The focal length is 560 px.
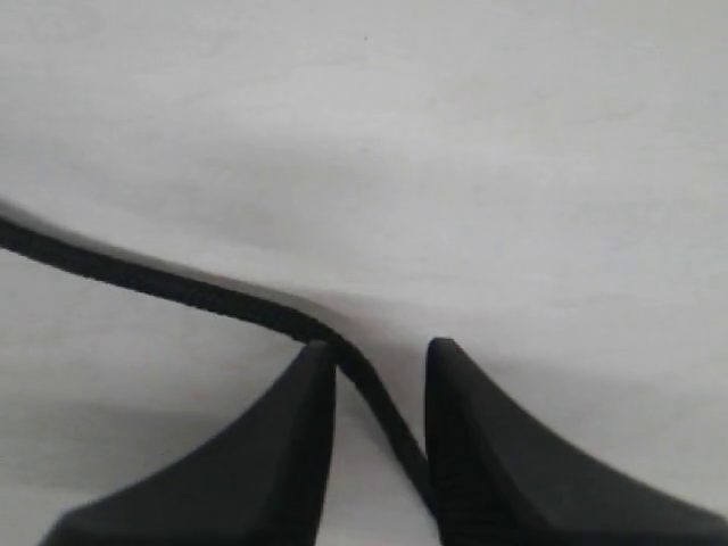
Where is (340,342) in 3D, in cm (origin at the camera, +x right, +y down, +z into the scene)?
(-0.6, 2.7, 16.1)

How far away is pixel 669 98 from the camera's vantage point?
0.560 ft

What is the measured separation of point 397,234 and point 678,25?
105mm

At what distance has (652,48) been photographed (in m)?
0.169

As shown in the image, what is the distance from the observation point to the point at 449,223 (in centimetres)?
16.5

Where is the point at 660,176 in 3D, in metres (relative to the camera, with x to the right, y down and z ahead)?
(0.091, -0.022, 0.173)

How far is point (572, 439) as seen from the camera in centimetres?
17.6

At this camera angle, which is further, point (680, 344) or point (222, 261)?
point (680, 344)

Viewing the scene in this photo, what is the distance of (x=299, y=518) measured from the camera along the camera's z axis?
0.072 m

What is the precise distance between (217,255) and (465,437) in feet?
0.314

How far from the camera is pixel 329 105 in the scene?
0.516ft

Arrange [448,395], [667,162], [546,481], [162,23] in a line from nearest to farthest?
[546,481]
[448,395]
[162,23]
[667,162]

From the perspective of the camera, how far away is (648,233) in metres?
0.174

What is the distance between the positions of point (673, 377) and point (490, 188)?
8.5 cm

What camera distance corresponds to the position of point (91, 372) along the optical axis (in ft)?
0.506

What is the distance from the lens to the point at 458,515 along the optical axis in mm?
88

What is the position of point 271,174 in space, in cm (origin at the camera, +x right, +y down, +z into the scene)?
(-2.5, -2.1, 15.7)

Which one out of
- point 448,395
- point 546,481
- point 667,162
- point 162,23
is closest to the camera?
point 546,481

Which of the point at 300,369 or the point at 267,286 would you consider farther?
the point at 267,286

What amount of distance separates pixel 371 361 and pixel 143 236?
2.87 inches

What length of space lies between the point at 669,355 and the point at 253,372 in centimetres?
12.9

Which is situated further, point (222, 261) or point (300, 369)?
point (222, 261)

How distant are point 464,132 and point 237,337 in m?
0.088
